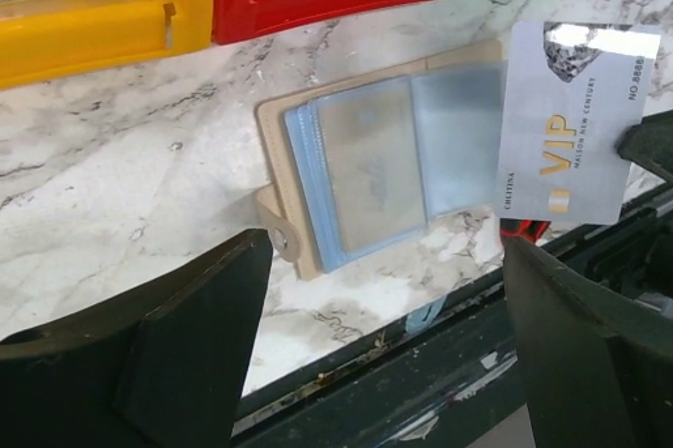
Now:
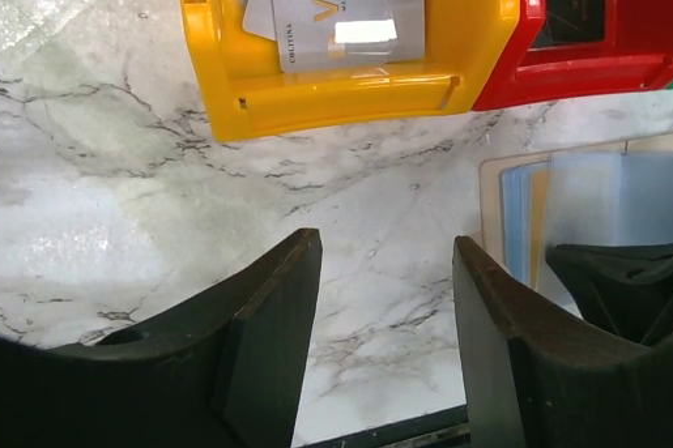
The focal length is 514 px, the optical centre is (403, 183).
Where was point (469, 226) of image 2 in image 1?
[257, 180]
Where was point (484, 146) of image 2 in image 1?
[256, 86]
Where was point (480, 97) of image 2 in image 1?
[215, 27]
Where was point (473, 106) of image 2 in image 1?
[213, 39]
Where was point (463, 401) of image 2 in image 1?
[294, 366]
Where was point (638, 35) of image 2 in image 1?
out of view
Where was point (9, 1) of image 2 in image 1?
out of view
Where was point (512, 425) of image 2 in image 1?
on the gripper
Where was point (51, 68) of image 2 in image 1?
out of view
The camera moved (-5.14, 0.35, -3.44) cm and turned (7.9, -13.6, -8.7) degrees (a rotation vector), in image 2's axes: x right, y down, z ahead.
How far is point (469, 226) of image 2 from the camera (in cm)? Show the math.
In image 1: (257, 180)
Lens distortion: small
With the camera's turn undone = (257, 180) rotated by (-7.9, 13.6, 8.7) degrees = (379, 238)
Disparity in x = 379 − 469 = -90 px
Pixels from centre = 379 − 403 = -24 px
Depth = (focal length × move right − pixels from centre × move ahead) / disparity = (514 × (-5.14) − (-24) × (-3.44)) / (-90) = (-2641.96 − 82.56) / (-90) = -2724.52 / (-90) = 30.3 cm
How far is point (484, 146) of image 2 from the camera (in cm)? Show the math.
In image 1: (256, 86)
Lens distortion: small
With the camera's turn undone = (256, 86) rotated by (-7.9, 13.6, 8.7) degrees = (393, 149)
Disparity in x = 393 − 484 = -91 px
Pixels from centre = 393 − 403 = -10 px
Depth = (focal length × move right − pixels from centre × move ahead) / disparity = (514 × (-5.14) − (-10) × (-3.44)) / (-91) = (-2641.96 − 34.4) / (-91) = -2676.36 / (-91) = 29.4 cm
